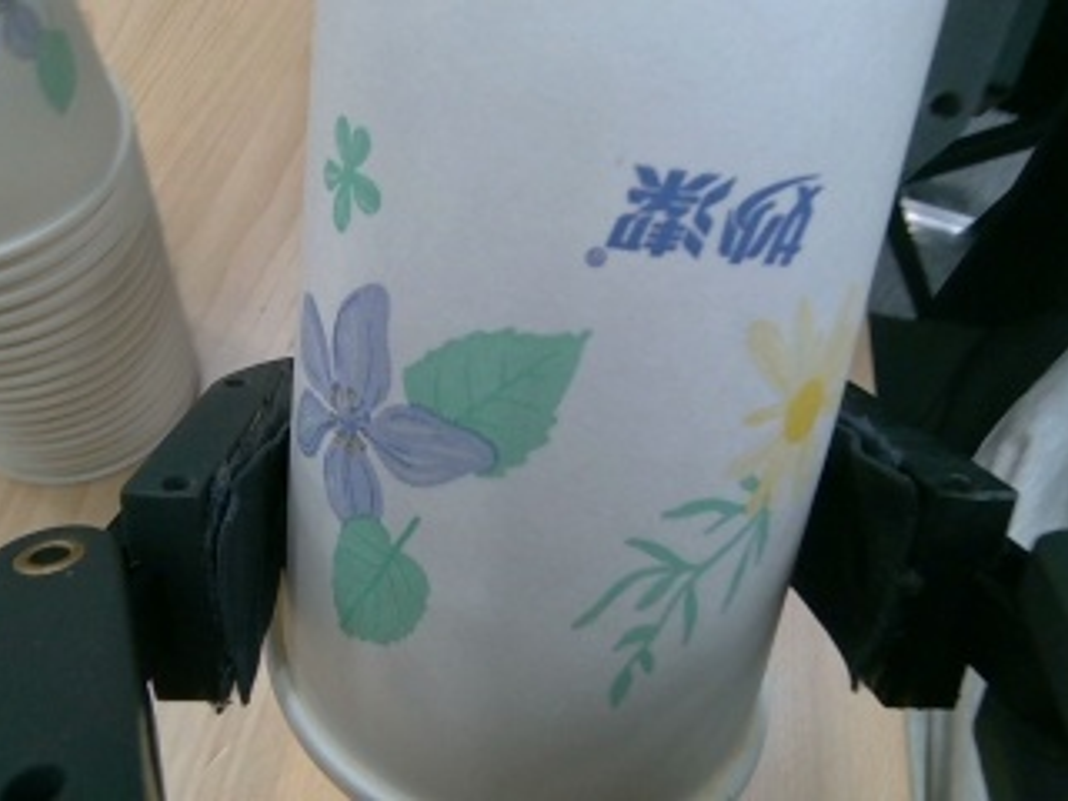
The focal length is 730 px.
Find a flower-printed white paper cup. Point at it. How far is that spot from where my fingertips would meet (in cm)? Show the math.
Where the fingertips would meet: at (512, 449), depth ≈ 11.4 cm
Flower-printed white paper cup: at (605, 178), depth ≈ 5.4 cm
Ahead = object depth - fingertip depth = 5.4 - 11.4 = -6.0 cm
Right of the fingertips ≈ 0.2 cm
Down from the fingertips ≈ -2.4 cm
Distance = √(ahead² + right² + down²) = √((-6.0)² + 0.2² + (-2.4)²) = 6.5 cm
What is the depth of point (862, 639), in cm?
7.3
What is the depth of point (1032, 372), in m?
0.263
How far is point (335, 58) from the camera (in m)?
0.061
